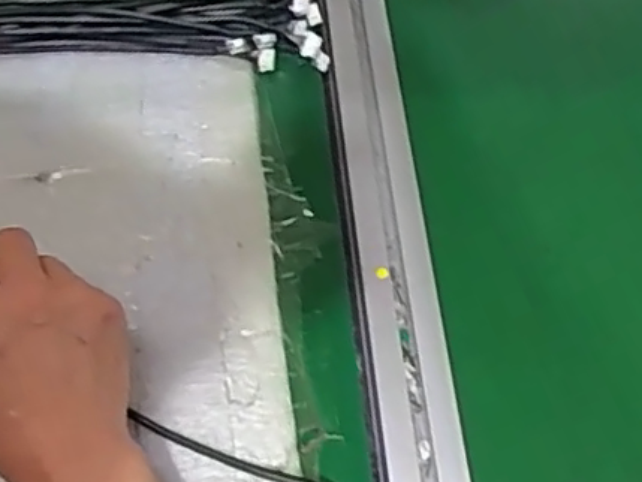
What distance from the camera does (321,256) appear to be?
46.8 cm

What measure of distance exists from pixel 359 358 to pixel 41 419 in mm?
166

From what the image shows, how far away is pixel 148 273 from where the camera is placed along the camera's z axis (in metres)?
0.442

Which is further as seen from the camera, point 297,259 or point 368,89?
point 368,89

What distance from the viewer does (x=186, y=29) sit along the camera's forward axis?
0.523 meters

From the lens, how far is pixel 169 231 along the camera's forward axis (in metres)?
0.456

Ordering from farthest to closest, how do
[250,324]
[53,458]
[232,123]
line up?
[232,123]
[250,324]
[53,458]

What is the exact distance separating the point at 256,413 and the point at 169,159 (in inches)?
6.25

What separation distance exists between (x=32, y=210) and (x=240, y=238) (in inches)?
4.56

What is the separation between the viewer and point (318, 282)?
1.507ft

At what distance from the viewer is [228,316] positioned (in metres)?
0.434

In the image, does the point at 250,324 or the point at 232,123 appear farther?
the point at 232,123

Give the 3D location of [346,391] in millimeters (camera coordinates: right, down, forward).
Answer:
(13, 76, 428)

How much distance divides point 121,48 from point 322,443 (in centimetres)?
27.6

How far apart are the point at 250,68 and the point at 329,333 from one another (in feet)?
0.599

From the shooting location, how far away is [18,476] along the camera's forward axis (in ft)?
1.128

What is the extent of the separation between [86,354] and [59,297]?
0.089 feet

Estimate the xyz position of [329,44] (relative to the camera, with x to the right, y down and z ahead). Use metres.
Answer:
(0.006, -0.127, 0.540)

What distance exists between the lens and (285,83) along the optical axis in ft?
1.731

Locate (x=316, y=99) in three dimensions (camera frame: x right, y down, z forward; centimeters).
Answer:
(-0.3, -9.0, 52.9)

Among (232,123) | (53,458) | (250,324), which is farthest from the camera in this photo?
(232,123)

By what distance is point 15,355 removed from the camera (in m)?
0.349

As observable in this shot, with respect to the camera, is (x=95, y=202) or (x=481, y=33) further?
(x=481, y=33)
